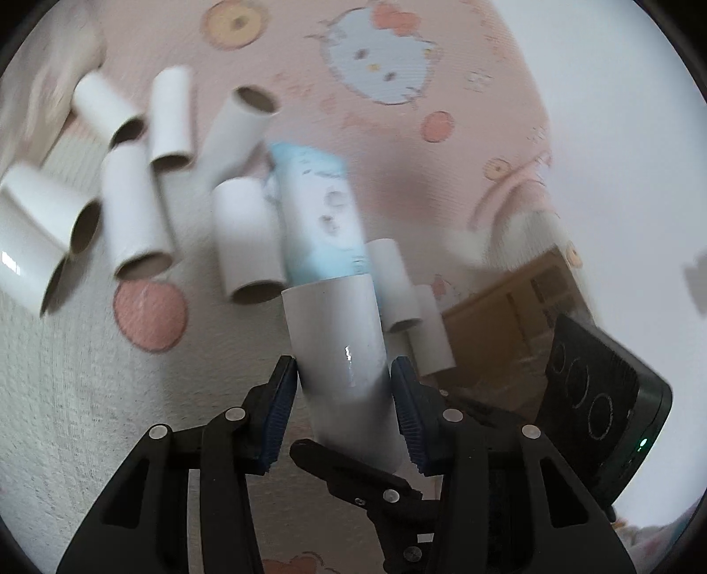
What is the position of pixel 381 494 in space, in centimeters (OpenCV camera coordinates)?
(1.3, 8.3, 9.0)

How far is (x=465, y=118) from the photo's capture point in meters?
0.38

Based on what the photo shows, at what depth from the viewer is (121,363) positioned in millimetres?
122

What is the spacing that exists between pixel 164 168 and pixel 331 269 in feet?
0.60

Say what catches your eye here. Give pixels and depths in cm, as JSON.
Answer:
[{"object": "blue-and-white packet", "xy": [318, 208], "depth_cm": 23.6}, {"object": "pink cat-print mat", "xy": [380, 66], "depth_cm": 26.9}, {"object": "brown cardboard box", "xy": [499, 327], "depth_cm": 25.5}]

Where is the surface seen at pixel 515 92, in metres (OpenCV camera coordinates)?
(0.330, -0.399, 0.357)

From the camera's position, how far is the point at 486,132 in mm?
418

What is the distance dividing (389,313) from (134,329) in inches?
8.78

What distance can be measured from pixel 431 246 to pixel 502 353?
263 mm

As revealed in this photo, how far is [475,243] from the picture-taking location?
552mm

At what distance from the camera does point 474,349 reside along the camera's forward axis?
0.900ft

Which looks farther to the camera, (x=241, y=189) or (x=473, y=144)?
(x=473, y=144)

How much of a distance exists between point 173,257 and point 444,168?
1.510 ft

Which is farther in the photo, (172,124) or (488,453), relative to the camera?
(172,124)

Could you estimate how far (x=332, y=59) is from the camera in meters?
0.24

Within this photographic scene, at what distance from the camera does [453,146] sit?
422mm

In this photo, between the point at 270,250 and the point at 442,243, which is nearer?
the point at 270,250

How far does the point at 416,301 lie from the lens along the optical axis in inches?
11.50
